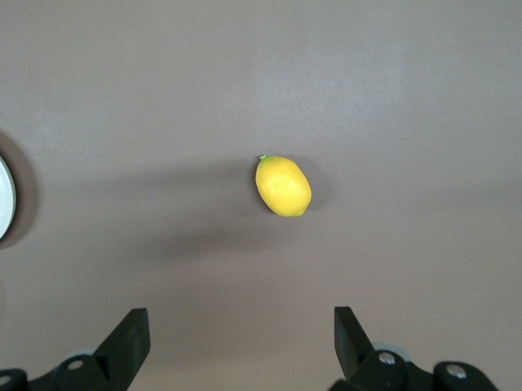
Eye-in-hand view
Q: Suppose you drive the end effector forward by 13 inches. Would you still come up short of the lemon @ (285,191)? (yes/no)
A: No
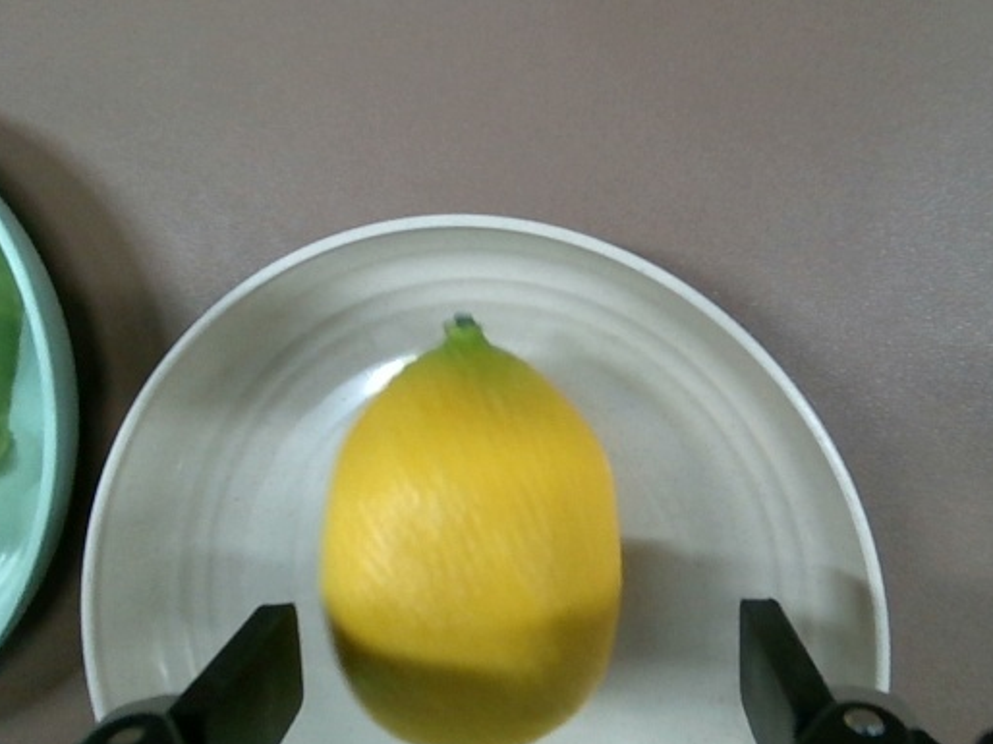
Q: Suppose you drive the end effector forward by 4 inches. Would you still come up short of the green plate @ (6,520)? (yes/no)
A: No
